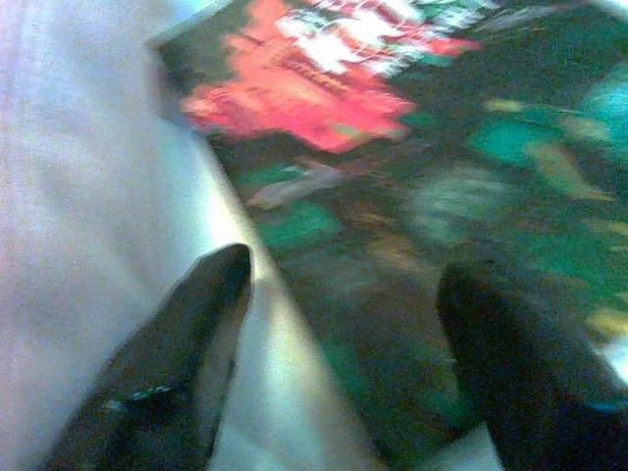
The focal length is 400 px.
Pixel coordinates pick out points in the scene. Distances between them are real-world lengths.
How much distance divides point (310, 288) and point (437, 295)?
0.04 m

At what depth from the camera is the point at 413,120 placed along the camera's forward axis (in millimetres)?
136

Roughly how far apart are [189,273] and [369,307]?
0.163 ft

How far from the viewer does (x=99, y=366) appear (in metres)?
0.07

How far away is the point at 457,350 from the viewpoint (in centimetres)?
8.9

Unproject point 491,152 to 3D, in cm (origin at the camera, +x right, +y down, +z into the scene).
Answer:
(5.5, -2.7, 12.5)

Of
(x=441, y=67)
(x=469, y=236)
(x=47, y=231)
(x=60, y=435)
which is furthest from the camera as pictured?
(x=441, y=67)

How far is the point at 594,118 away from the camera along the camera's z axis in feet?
0.41

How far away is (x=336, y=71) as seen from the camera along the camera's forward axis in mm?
152

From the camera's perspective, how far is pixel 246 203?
133 mm

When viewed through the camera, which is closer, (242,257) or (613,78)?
(242,257)

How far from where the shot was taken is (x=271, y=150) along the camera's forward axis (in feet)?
0.46

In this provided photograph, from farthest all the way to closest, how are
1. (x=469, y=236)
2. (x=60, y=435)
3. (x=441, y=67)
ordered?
(x=441, y=67) > (x=469, y=236) > (x=60, y=435)

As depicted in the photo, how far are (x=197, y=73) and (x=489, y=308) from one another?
0.14 metres

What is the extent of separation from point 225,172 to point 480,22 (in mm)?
111

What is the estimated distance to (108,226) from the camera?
96mm

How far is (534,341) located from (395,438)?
44 millimetres

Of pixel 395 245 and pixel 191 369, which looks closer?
pixel 191 369

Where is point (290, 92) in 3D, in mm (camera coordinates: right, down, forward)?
(-9, -55, 152)

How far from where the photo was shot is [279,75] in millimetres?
156

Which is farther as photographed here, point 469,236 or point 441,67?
point 441,67

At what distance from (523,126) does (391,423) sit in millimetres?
99

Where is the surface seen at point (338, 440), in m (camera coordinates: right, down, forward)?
(0.005, 0.048, 0.095)
